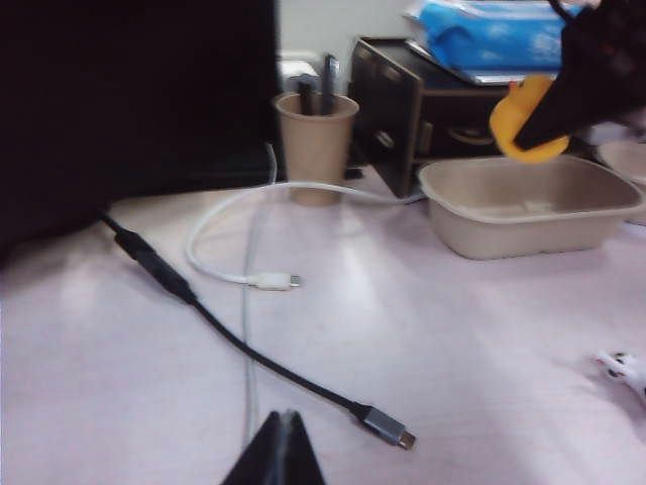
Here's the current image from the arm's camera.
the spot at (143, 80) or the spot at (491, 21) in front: the spot at (143, 80)
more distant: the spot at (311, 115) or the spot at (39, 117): the spot at (311, 115)
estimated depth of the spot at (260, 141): 43.6 centimeters
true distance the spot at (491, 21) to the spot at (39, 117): 37.2 centimeters
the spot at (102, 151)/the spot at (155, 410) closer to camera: the spot at (155, 410)
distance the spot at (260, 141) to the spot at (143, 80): 13.2 centimeters
